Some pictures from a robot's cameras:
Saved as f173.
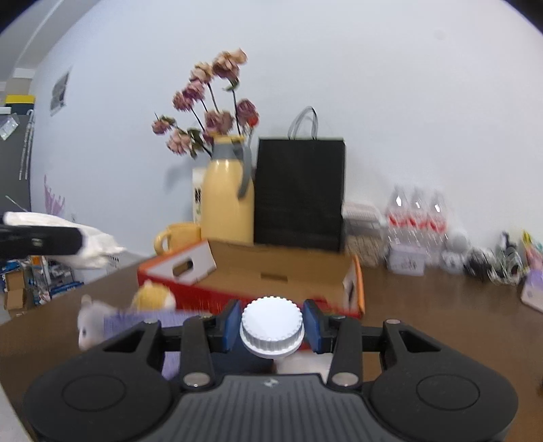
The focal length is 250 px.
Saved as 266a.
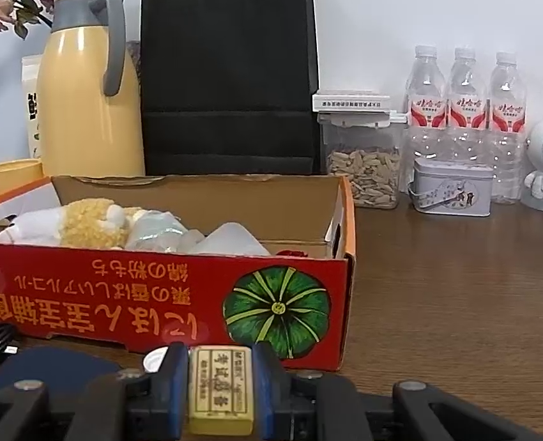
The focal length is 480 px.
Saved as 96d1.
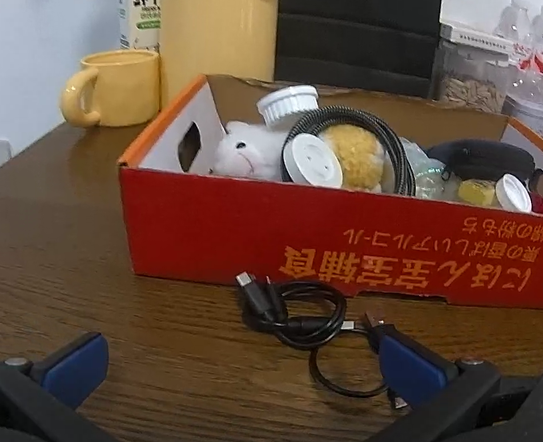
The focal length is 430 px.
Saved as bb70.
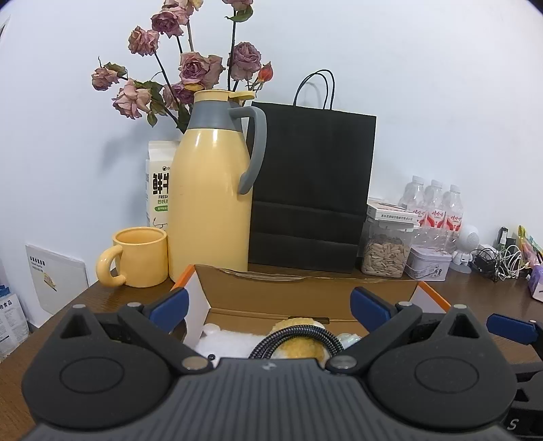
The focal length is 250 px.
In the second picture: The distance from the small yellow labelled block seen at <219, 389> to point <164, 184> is 39.6 centimetres.
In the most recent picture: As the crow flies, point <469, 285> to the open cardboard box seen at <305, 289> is 46.8 centimetres.
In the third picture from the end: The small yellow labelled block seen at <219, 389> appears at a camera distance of 10.4 centimetres.
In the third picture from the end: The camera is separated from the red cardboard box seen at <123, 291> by 26.4 centimetres.
